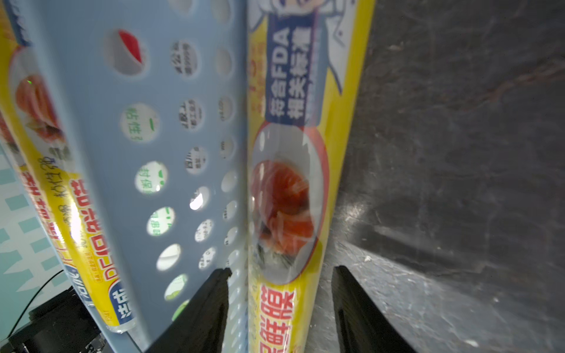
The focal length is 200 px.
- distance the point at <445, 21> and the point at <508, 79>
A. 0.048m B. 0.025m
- B
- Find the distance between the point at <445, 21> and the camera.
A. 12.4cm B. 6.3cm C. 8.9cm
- B
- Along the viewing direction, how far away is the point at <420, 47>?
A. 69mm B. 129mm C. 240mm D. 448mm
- A
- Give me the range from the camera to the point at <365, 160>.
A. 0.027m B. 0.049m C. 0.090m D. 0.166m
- C
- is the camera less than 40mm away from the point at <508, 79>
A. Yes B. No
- B
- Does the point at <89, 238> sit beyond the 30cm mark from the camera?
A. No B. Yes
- A
